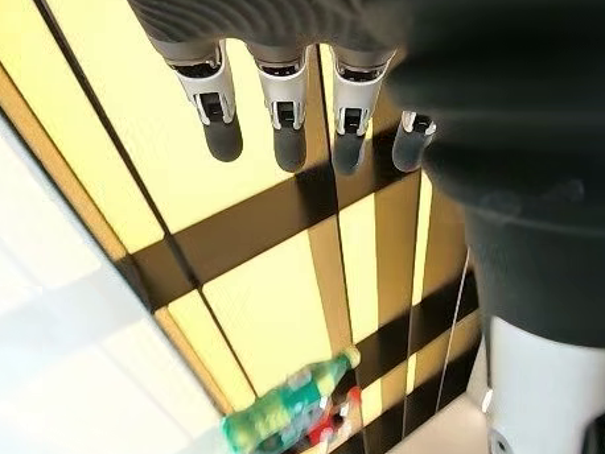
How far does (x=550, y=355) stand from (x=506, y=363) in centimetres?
1.0

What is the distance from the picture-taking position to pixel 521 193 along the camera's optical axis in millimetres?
61

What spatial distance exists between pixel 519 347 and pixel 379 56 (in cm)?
8.8

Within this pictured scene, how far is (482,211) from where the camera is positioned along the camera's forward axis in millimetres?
66

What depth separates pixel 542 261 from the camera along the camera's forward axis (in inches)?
2.53

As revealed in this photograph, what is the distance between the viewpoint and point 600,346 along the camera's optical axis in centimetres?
6.9

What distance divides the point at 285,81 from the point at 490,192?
9.7cm

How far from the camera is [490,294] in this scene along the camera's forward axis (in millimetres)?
77

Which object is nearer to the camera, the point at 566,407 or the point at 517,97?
the point at 517,97

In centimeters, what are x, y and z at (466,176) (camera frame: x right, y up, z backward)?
(2.6, 0.8, -6.6)

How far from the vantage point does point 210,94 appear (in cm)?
13.9

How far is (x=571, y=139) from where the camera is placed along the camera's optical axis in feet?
0.182

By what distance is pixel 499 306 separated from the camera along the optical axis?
7.6cm

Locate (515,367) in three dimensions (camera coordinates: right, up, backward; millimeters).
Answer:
(43, -28, -81)

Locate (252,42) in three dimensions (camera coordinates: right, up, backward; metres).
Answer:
(-0.011, 0.040, -0.092)

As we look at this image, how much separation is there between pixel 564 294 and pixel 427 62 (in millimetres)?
42

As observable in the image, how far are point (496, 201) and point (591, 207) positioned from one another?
0.039ft

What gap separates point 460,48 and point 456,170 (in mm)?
18

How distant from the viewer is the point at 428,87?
63mm
